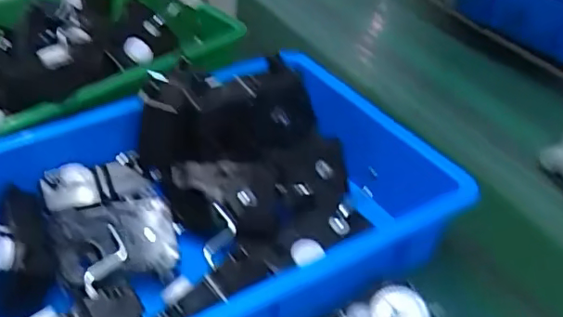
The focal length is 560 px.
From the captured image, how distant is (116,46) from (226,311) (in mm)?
390

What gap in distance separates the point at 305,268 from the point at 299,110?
0.16 metres

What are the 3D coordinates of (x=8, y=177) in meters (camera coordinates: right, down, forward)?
(-0.250, 0.017, 0.493)

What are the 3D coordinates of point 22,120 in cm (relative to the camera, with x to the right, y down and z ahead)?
(-24.9, -3.7, 52.2)

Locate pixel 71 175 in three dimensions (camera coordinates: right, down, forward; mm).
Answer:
(-197, 15, 512)

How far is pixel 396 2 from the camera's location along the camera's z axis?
105.2 centimetres

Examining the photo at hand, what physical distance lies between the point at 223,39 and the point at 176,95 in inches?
9.00

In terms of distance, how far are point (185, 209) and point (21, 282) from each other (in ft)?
0.51

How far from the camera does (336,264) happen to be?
0.42 m

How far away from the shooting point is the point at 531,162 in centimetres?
72.4

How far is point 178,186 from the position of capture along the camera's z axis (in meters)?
0.52

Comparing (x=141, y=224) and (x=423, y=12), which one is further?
(x=423, y=12)

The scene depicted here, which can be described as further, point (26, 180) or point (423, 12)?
point (423, 12)

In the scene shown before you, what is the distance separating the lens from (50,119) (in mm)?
528

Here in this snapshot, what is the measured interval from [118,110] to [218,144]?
0.13 m

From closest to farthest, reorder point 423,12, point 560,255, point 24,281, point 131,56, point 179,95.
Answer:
point 24,281
point 179,95
point 560,255
point 131,56
point 423,12

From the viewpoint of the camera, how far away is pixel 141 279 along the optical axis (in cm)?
46.2

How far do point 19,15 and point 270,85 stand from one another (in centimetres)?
38.2

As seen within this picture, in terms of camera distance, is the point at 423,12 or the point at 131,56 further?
the point at 423,12

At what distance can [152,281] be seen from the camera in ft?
1.53

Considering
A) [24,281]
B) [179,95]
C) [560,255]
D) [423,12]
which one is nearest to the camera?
[24,281]

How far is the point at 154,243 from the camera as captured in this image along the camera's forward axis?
46.3 centimetres

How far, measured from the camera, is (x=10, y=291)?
433 millimetres
